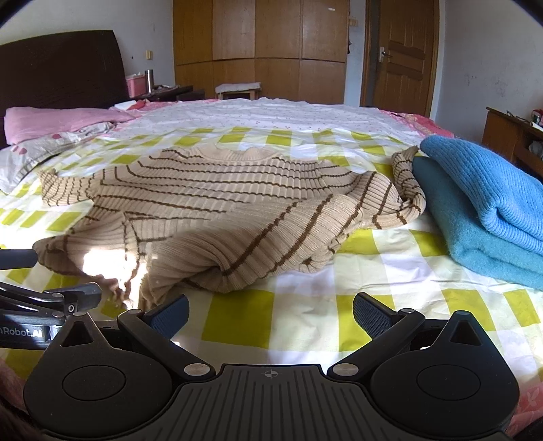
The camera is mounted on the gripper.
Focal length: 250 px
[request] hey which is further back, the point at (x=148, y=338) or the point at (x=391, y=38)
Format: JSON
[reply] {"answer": "point at (x=391, y=38)"}
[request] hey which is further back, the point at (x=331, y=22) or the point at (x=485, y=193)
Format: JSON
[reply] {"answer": "point at (x=331, y=22)"}
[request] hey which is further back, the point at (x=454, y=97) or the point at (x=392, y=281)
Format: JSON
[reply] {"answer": "point at (x=454, y=97)"}
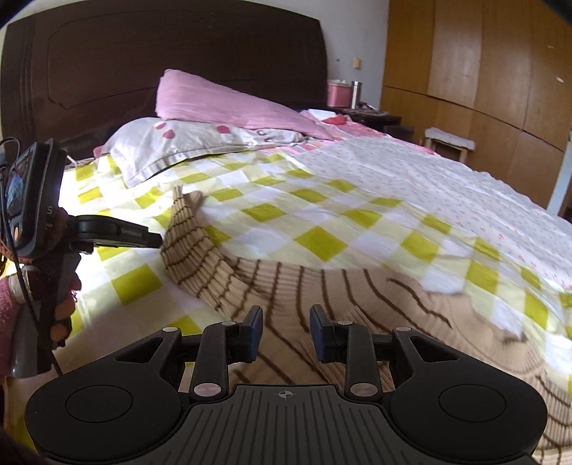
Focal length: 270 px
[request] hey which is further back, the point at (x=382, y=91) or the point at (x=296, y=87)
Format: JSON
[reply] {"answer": "point at (x=382, y=91)"}
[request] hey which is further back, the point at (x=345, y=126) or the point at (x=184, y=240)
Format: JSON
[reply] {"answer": "point at (x=345, y=126)"}
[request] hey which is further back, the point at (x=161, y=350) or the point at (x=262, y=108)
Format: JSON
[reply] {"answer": "point at (x=262, y=108)"}
